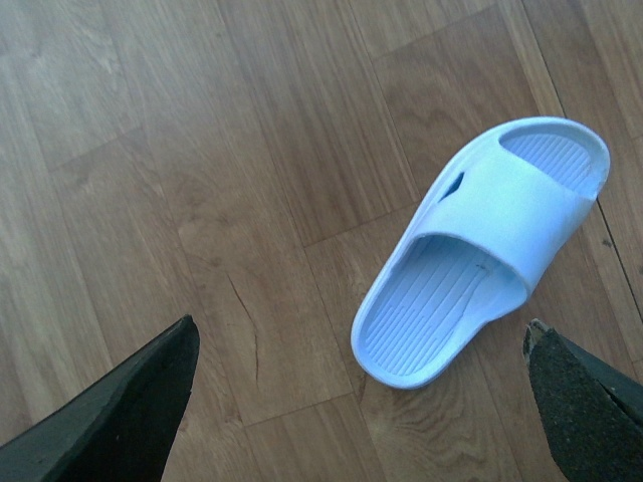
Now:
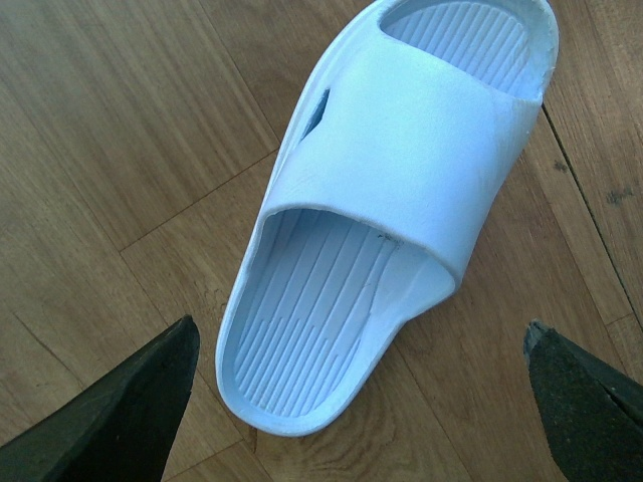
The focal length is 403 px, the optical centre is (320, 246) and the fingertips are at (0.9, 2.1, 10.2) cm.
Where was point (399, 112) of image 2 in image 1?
[506, 192]
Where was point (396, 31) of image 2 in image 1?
[507, 145]
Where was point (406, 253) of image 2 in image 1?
[493, 279]
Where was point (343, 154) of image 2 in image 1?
[470, 209]
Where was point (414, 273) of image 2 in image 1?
[497, 292]
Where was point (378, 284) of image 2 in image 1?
[471, 296]
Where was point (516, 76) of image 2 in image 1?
[581, 182]
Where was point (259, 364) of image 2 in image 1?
[383, 334]
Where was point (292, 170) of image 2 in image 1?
[438, 213]
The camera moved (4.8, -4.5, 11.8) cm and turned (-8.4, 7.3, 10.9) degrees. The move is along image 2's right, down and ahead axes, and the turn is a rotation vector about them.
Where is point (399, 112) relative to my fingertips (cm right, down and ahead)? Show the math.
In image 1: (506, 192)
Lens distortion: small, but the point shifts too little to triangulate reliably
Depth ≈ 15.3 cm
Right of the camera = (x - centre x) * depth / focal length = (399 - 320) * 15.3 / 403 = 3.0 cm
Down from the camera = (y - centre y) * depth / focal length = (112 - 246) * 15.3 / 403 = -5.1 cm
From the fingertips = (right, down, depth) - fingertips = (3.0, -5.1, 15.3) - (0.9, 2.1, 10.2) = (2.1, -7.2, 5.1) cm
If I closed now, would that point be between the fingertips? no
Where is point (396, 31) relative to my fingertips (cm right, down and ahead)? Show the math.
In image 1: (507, 145)
Lens distortion: small, but the point shifts too little to triangulate reliably
Depth ≈ 17.5 cm
Right of the camera = (x - centre x) * depth / focal length = (396 - 320) * 17.5 / 403 = 3.3 cm
Down from the camera = (y - centre y) * depth / focal length = (31 - 246) * 17.5 / 403 = -9.3 cm
From the fingertips = (right, down, depth) - fingertips = (3.3, -9.3, 17.5) - (0.9, 2.1, 10.2) = (2.4, -11.4, 7.3) cm
If I closed now, would that point be between the fingertips? no
